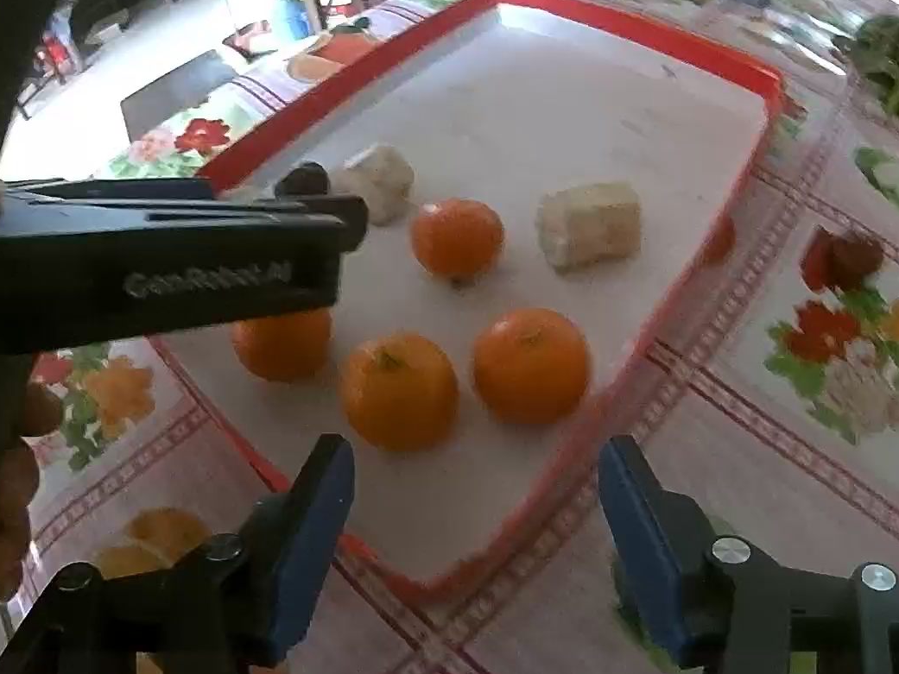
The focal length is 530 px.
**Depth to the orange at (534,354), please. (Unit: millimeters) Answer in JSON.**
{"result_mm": 152}

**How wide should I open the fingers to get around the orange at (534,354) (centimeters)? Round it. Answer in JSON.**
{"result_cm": 3}

